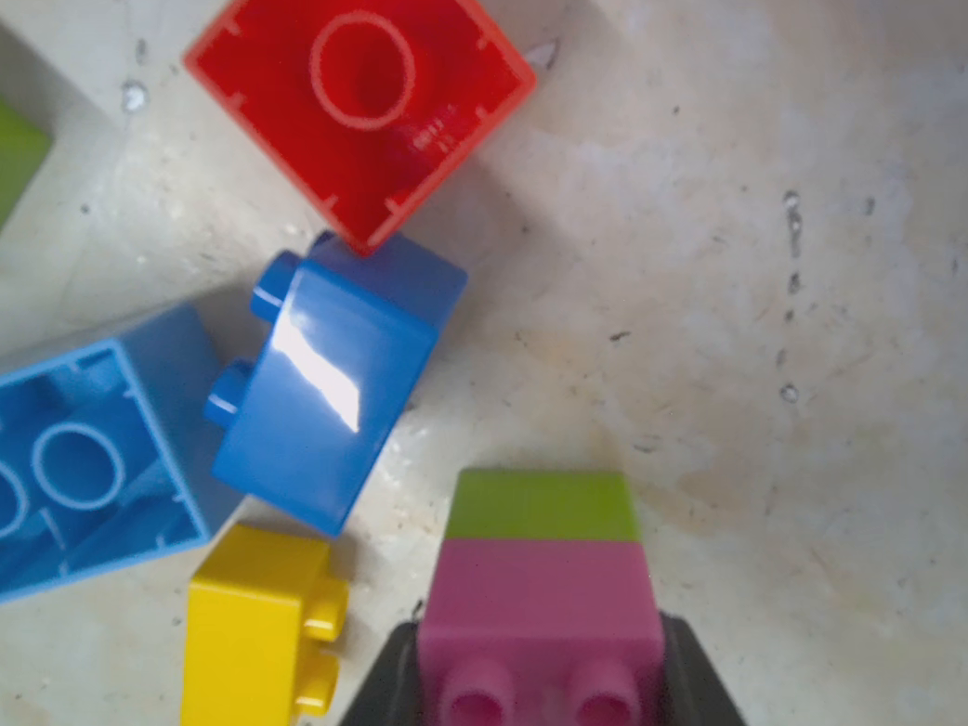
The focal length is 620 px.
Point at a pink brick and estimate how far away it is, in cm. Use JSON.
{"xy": [542, 625], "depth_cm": 7.3}
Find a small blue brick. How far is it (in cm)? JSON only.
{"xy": [307, 404], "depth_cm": 7.5}
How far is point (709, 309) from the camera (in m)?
0.102
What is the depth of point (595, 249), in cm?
10.0
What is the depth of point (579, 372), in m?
0.105
